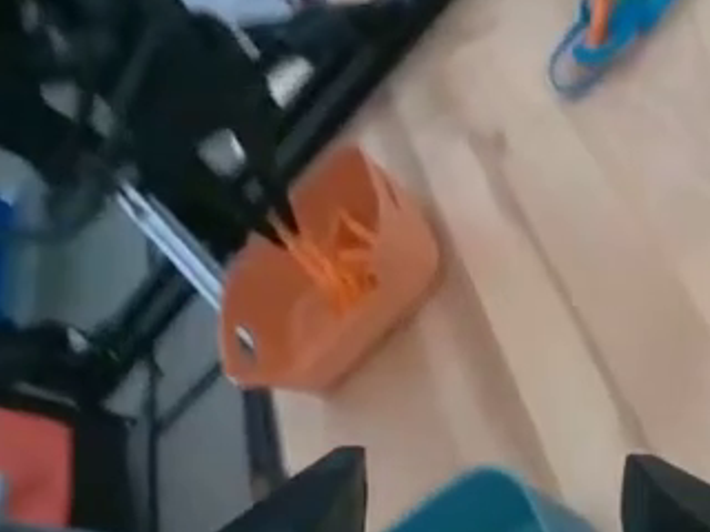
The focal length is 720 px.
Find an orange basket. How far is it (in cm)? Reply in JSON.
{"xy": [265, 329], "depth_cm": 49.9}
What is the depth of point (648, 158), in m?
0.35
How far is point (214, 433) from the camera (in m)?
2.26
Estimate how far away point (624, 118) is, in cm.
37.0
